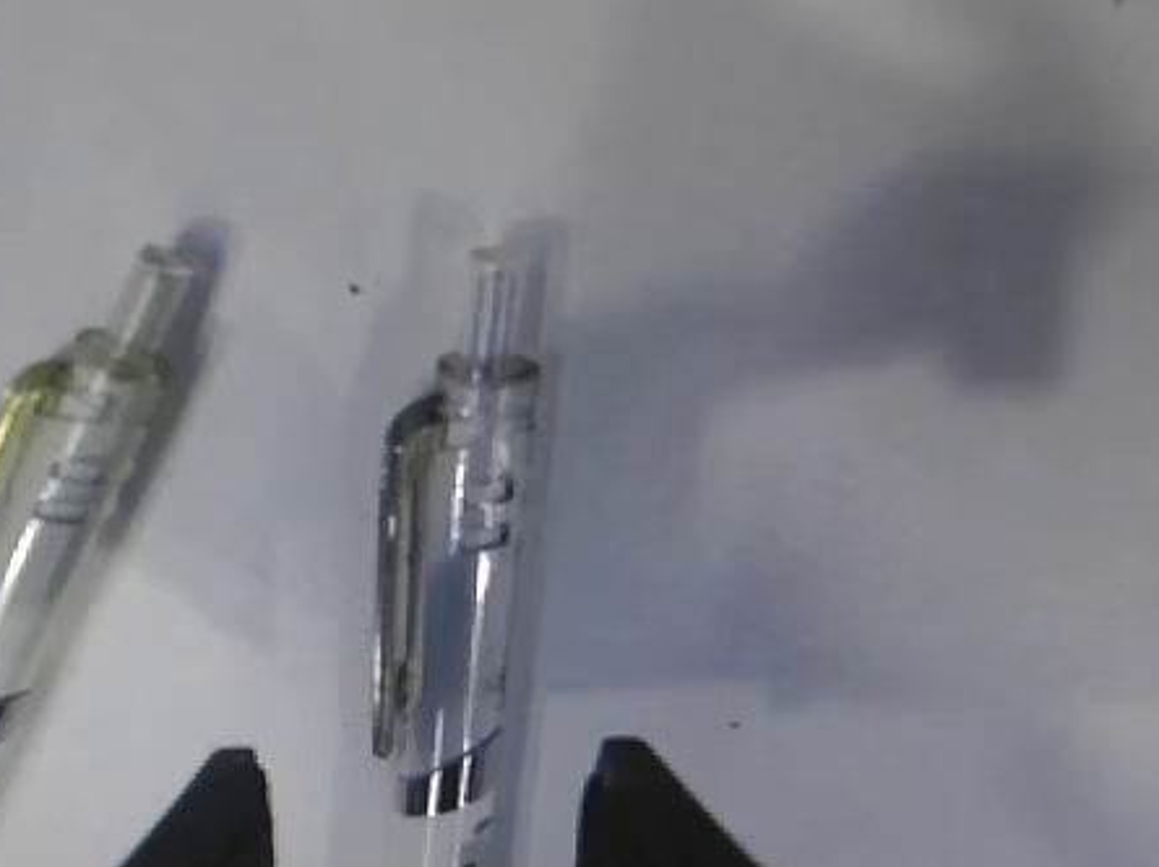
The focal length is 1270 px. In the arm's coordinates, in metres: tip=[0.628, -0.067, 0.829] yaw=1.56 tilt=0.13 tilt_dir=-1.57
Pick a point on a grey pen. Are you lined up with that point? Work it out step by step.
Grey pen: pixel (454, 798)
Where the gripper would land: (433, 670)
Gap right in the picture ≈ 0.003 m
Gap up in the picture ≈ -0.016 m
Picture right, in the arm's axes = (cos(yaw), sin(yaw)) = (cos(1.56), sin(1.56)) = (0.011, 1.000)
Picture up, in the arm's axes = (-sin(yaw), cos(yaw)) = (-1.000, 0.011)
Move = gap right × picture right + gap up × picture up = 0.003 × (0.011, 1.000) + (-0.016) × (-1.000, 0.011) = (0.016, 0.003) m
Target = tip + move = (0.628, -0.067) + (0.016, 0.003) = (0.644, -0.064) m
Length of the move = √(0.016² + 0.003²) = 0.016 m
Lined up (within 0.02 m)? 0.016 < 0.02, so yes
